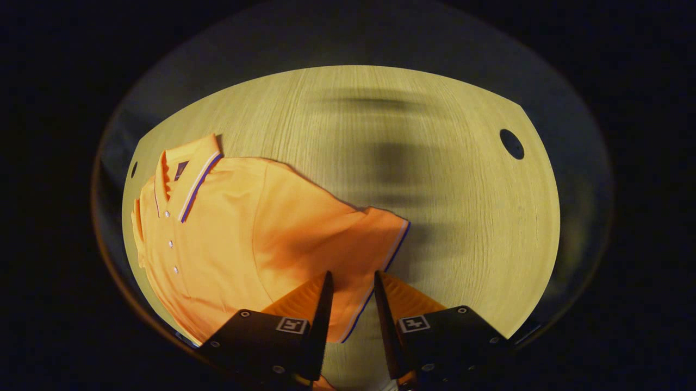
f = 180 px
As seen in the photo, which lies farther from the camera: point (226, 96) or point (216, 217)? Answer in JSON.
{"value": "point (226, 96)"}

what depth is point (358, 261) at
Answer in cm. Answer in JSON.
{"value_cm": 13.5}

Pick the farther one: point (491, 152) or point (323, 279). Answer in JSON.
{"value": "point (491, 152)"}

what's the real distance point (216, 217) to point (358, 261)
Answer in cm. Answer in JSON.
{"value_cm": 14.8}

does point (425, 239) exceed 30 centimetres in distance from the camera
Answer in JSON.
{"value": false}

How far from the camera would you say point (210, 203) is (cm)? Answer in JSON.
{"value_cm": 14.2}

